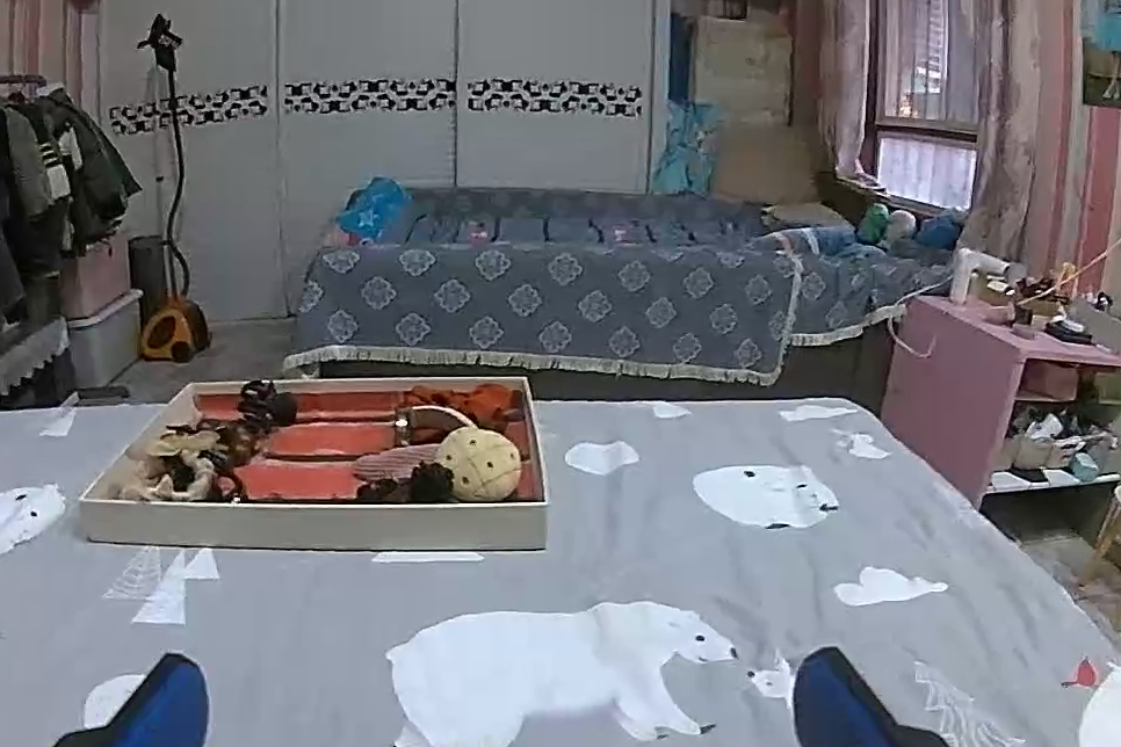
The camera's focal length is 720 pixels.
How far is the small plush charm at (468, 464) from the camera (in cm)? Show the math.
True span ≈ 5.8 cm
Endpoints: (439, 464), (521, 464)
Apparent span = 521 - 439 = 82 px
Depth = focal length × true span / apparent span = 720 × 5.8 / 82 = 50.9 cm
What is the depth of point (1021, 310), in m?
1.540
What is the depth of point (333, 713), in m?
0.327
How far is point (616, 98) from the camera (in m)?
3.369
